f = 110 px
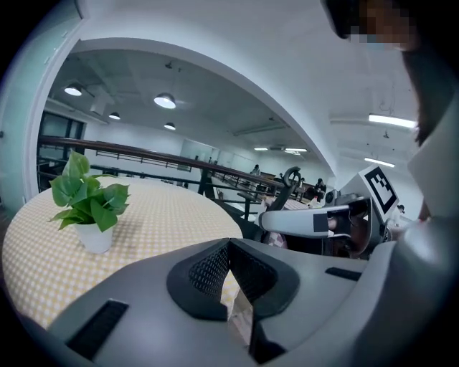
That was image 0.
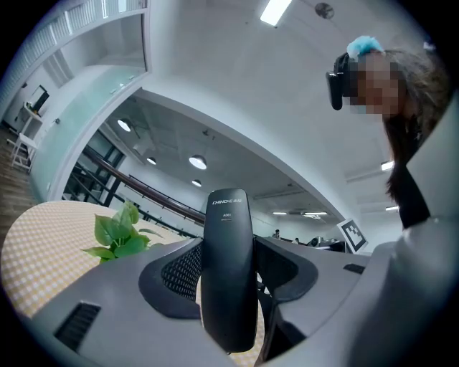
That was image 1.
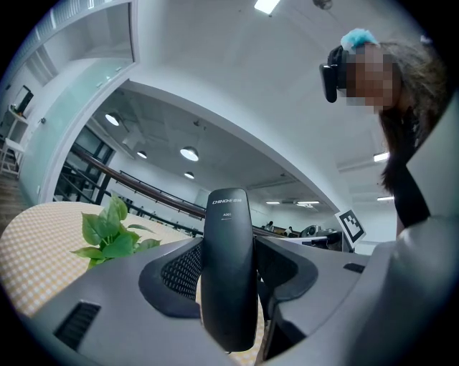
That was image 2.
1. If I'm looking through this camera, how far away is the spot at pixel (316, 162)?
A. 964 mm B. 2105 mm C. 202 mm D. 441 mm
B
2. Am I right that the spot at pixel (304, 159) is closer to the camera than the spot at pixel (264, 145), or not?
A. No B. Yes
A
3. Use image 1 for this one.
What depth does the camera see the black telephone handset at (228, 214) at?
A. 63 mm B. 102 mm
B
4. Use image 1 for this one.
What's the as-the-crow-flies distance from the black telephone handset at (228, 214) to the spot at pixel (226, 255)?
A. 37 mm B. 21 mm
A
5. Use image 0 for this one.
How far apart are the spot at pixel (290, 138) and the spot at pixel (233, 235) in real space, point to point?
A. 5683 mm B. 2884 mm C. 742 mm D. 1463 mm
A
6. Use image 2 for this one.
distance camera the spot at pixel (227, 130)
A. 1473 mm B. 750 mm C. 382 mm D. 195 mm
A
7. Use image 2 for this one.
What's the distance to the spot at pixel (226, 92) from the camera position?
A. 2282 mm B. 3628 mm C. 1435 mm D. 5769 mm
C
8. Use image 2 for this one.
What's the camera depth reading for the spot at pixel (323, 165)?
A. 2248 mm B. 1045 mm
A
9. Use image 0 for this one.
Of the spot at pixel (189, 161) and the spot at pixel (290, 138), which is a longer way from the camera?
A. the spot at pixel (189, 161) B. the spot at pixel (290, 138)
B
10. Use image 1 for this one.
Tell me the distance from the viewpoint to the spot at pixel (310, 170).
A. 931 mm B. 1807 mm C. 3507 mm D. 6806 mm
B
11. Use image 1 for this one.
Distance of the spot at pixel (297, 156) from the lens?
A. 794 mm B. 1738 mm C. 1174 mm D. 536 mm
B
